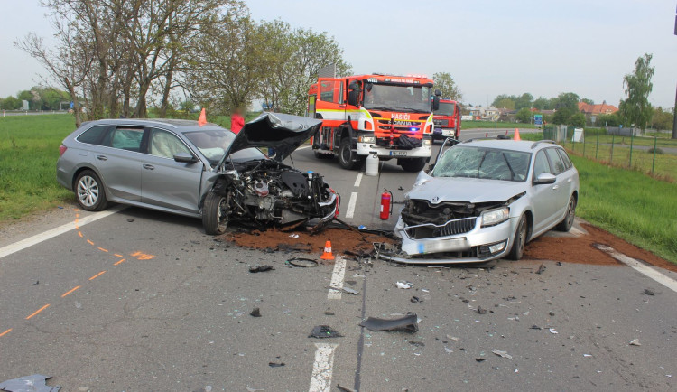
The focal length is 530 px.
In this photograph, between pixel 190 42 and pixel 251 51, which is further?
pixel 251 51

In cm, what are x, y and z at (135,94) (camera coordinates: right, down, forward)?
(-791, -396, 2072)

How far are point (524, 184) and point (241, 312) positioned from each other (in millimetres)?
4321

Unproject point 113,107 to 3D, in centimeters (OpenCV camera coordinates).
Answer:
(-784, -306, 1847)

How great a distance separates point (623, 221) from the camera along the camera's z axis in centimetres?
1012

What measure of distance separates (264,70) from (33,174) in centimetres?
1769

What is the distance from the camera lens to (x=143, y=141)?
8.66m

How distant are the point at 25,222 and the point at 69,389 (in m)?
5.77

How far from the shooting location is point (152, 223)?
27.4ft

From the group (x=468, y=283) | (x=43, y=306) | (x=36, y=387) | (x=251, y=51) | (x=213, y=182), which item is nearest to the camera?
(x=36, y=387)

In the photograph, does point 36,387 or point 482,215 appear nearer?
point 36,387

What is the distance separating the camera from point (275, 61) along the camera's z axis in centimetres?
2833

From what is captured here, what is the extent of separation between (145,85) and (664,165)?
2406 centimetres

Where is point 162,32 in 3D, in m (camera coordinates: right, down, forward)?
(-6.42, -5.96, 19.41)

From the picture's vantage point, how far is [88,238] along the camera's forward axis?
7.29 meters

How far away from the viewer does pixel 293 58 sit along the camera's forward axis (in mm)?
42250

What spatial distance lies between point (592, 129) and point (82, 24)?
57.7 m

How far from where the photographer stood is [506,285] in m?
5.91

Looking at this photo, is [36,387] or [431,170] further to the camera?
[431,170]

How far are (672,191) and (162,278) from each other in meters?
14.6

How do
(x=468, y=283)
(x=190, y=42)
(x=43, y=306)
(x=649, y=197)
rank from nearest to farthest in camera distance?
(x=43, y=306), (x=468, y=283), (x=649, y=197), (x=190, y=42)

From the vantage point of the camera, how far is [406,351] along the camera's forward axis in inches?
161

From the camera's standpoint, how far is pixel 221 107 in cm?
2669
